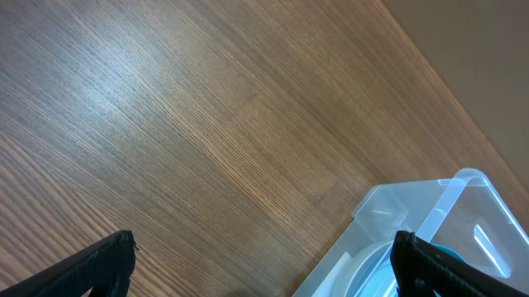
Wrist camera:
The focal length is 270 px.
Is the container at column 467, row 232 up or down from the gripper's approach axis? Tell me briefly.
It's down in the gripper's frame.
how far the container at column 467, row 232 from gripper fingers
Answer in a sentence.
Distance from the claw tips to the container at column 467, row 232 is estimated at 0.354 meters.
